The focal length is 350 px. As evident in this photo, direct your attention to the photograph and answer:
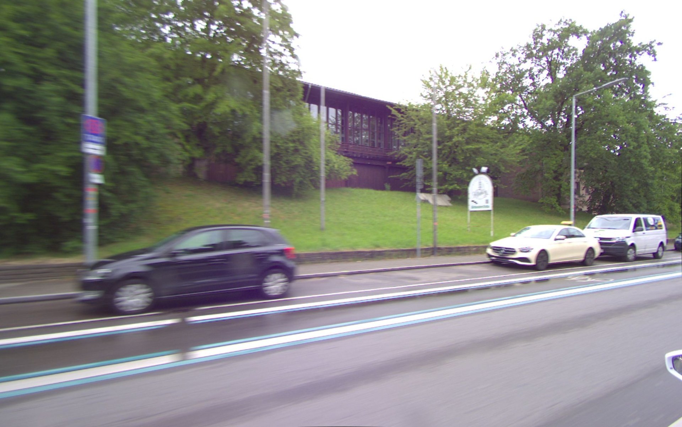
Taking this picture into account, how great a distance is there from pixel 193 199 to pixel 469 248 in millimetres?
12570

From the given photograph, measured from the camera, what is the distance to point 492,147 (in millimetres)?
28611

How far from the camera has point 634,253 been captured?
16.5m

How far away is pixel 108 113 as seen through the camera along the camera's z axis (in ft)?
32.8

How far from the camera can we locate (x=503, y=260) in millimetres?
13224

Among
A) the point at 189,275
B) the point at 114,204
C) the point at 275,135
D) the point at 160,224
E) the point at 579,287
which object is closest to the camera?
the point at 189,275

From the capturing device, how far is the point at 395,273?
9936 millimetres

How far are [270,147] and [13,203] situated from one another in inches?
438

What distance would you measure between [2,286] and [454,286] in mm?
9733

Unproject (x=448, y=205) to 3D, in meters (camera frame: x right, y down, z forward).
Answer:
(8.43, -0.84, 28.18)

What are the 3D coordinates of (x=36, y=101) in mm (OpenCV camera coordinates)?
(-7492, -2683, 8520)

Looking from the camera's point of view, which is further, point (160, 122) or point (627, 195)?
point (627, 195)

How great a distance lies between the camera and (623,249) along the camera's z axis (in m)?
14.7

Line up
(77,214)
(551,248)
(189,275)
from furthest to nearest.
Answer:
1. (551,248)
2. (77,214)
3. (189,275)

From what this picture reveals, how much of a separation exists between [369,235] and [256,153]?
713 centimetres

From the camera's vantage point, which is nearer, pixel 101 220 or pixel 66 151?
pixel 66 151

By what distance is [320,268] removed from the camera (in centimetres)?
1000

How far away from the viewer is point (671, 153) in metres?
36.3

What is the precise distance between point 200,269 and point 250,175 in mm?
12025

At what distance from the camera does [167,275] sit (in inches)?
237

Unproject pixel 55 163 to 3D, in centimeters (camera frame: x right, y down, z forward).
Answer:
(-682, -119, 829)

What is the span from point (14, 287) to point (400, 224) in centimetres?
1432

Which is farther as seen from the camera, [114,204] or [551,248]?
[551,248]
